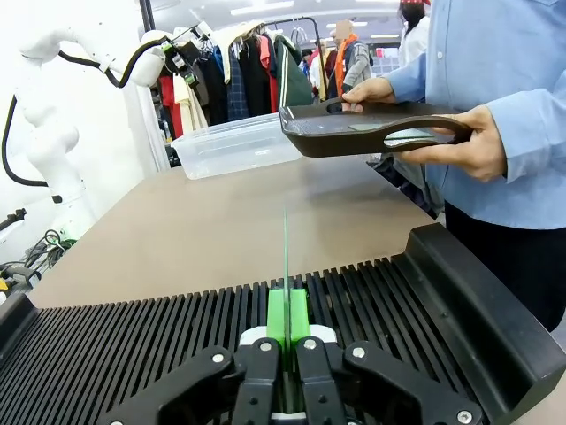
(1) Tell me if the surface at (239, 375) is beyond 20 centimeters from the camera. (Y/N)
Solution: N
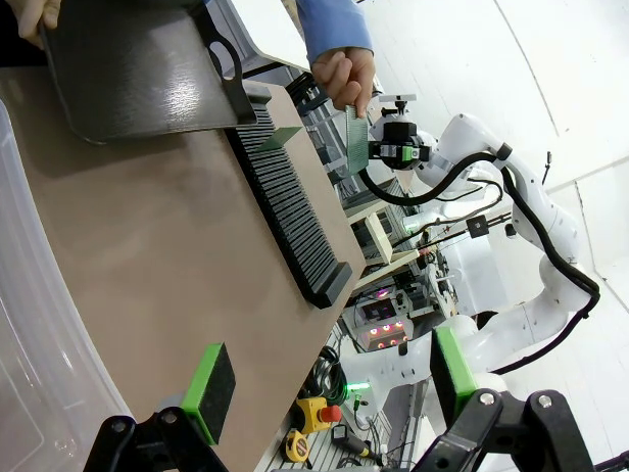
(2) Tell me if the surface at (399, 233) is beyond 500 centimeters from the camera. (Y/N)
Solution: N
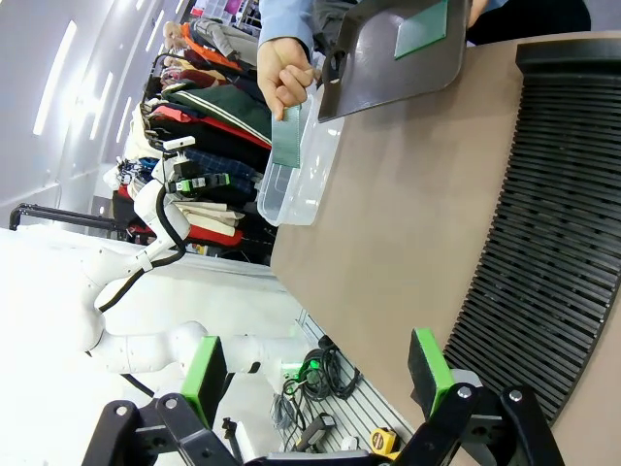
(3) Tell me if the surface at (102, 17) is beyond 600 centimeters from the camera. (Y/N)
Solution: N
